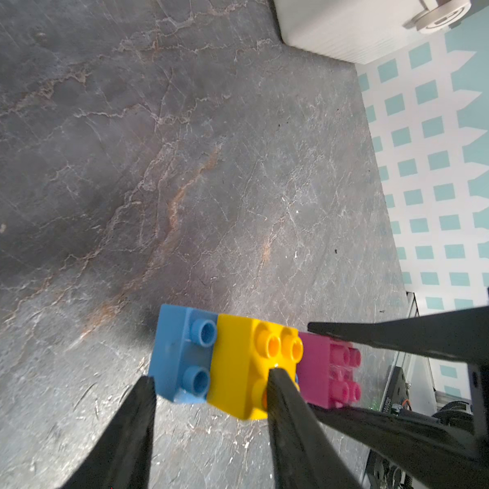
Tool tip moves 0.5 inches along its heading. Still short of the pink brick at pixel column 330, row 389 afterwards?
Yes.
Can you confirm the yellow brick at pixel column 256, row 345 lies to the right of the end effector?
Yes.
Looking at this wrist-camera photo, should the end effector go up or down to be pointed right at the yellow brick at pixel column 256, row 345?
Up.
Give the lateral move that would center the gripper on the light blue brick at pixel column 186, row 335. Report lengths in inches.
Left by 0.3 inches.
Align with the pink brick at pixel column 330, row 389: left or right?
Right.
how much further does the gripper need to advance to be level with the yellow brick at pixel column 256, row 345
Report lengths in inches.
0.4 inches.
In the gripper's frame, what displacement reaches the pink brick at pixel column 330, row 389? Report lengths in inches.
Right by 2.4 inches, down by 1.5 inches, forward by 1.1 inches.
